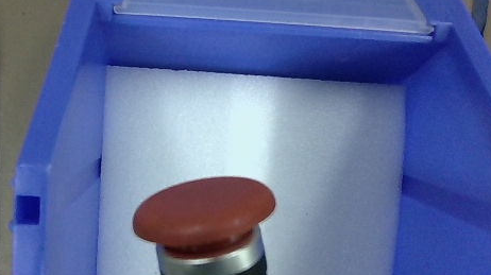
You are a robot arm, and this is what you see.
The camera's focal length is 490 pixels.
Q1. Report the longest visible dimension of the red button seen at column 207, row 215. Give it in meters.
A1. Around 0.041 m

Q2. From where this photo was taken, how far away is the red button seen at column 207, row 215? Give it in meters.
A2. Around 0.136 m

